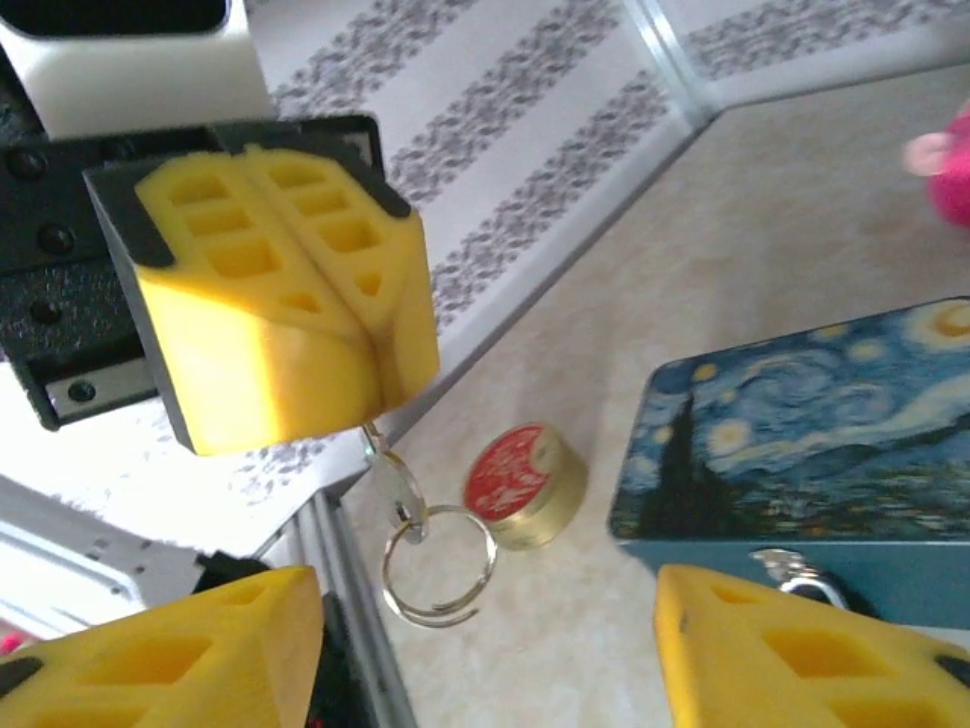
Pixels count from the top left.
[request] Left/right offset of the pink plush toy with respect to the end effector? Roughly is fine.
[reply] 0.28 metres right
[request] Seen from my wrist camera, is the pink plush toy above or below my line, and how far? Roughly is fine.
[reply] 0.03 metres up
